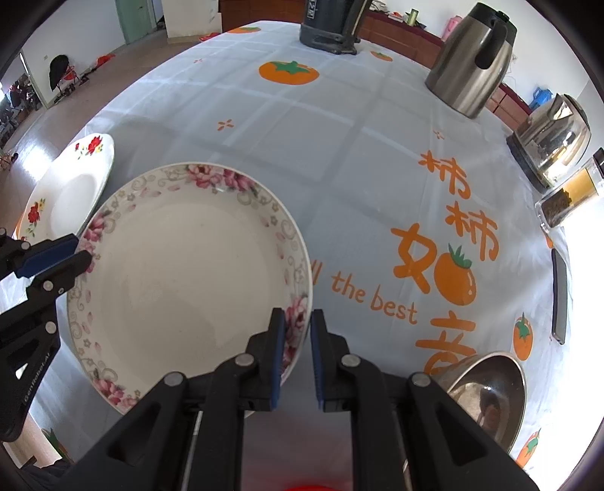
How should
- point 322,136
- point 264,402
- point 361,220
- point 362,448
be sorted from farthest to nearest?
point 322,136, point 361,220, point 264,402, point 362,448

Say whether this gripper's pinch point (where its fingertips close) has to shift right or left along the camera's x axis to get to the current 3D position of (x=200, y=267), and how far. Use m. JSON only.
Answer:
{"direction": "left", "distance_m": 0.066}

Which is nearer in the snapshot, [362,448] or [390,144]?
[362,448]

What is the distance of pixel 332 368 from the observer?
0.074 metres

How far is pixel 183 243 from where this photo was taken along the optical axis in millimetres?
151

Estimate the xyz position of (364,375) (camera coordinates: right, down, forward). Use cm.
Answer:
(2.3, 3.9, 6.7)

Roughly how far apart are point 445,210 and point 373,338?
0.152 m

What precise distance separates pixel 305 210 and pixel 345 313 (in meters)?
0.085

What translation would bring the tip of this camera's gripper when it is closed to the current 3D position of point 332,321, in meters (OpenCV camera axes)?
(0.024, 0.007, 0.025)

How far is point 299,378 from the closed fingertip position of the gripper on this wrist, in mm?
45

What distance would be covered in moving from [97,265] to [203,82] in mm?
283

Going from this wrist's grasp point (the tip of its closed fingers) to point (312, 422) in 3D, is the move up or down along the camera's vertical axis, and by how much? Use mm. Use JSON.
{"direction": "down", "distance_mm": 75}

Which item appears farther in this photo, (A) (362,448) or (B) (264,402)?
(B) (264,402)

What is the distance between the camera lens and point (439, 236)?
7.32 inches

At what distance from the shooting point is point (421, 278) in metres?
0.170

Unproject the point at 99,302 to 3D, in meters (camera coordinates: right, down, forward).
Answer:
(-0.149, 0.034, 0.126)

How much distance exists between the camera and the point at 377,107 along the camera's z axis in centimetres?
24.7

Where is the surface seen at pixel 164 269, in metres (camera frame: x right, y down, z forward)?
(-0.094, 0.008, 0.146)

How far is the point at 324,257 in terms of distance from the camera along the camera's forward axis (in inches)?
6.68

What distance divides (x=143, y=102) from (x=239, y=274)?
317 mm

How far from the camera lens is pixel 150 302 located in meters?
0.139

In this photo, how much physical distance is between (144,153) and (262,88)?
0.167 m

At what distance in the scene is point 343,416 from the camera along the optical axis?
13.2 centimetres

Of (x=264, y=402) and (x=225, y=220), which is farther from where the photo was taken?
(x=225, y=220)

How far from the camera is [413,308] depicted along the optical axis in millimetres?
162

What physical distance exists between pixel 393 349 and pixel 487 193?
24.8 cm

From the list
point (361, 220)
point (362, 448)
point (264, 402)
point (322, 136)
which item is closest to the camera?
point (362, 448)
